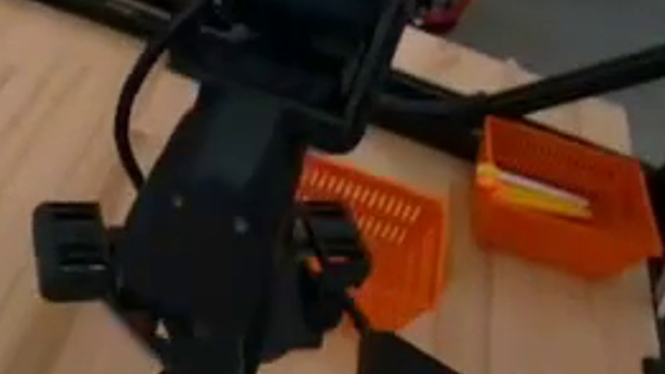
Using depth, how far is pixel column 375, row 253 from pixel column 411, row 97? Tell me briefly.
Looks like 20.4 cm.
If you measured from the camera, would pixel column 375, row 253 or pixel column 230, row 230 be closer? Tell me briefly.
Should be pixel column 230, row 230.
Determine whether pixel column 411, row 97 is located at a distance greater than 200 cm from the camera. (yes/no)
No.
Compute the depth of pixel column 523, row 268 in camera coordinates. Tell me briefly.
It's 72.6 cm away.
